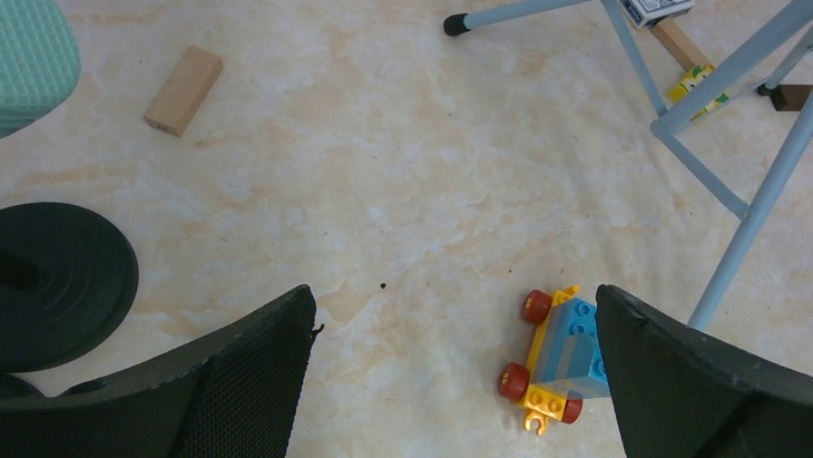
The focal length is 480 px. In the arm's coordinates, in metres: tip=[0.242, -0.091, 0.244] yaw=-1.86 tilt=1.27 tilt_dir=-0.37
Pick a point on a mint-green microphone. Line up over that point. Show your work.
Mint-green microphone: pixel (15, 57)
Where the gripper would land: (376, 376)
Offset right in the image ≈ -0.114 m
Offset up in the image ≈ 0.040 m
Image right, in the arm's axes = (cos(yaw), sin(yaw)) = (cos(-1.86), sin(-1.86)) = (-0.285, -0.958)
Image up, in the arm's axes = (-sin(yaw), cos(yaw)) = (0.958, -0.285)
Move = offset right × image right + offset up × image up = -0.114 × (-0.285, -0.958) + 0.040 × (0.958, -0.285) = (0.071, 0.098) m
Target = tip + move = (0.242, -0.091) + (0.071, 0.098) = (0.313, 0.007) m
Distance to move = √(0.071² + 0.098²) = 0.121 m
Lined up before moving (within 0.02 m)? 0.121 ≥ 0.02, so no
